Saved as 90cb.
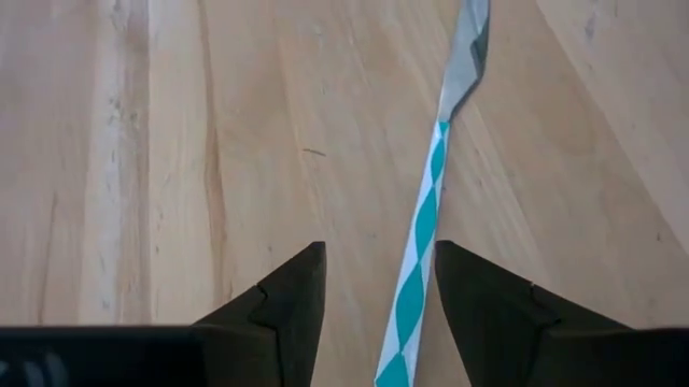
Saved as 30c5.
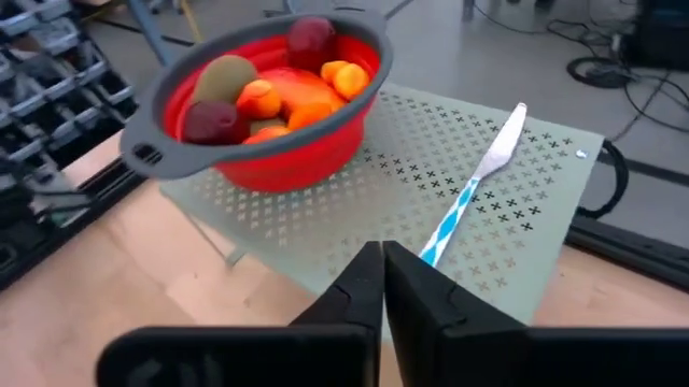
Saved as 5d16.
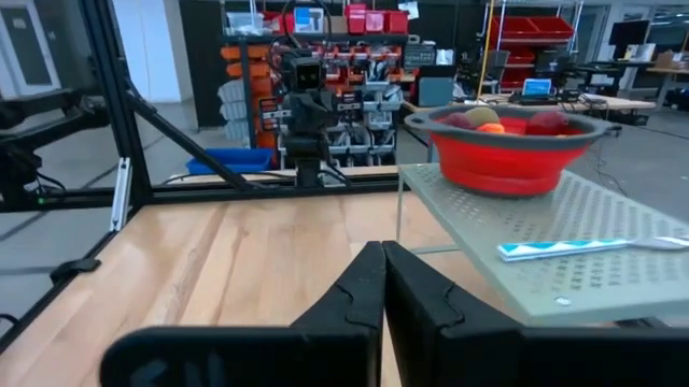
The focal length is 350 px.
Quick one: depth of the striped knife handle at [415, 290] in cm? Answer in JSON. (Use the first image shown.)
{"estimate_cm": 14.0}
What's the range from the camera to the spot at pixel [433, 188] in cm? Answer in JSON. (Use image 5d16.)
{"estimate_cm": 43.0}
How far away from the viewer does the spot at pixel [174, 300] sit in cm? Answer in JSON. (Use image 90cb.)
{"estimate_cm": 17.6}
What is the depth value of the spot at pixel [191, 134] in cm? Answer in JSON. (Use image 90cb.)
{"estimate_cm": 20.9}
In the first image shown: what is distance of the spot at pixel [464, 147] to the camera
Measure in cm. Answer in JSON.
{"estimate_cm": 16.3}
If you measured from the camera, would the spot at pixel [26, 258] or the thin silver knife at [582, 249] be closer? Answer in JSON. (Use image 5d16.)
{"estimate": "thin silver knife at [582, 249]"}
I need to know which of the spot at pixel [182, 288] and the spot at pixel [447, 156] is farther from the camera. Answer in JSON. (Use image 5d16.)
{"estimate": "spot at pixel [182, 288]"}
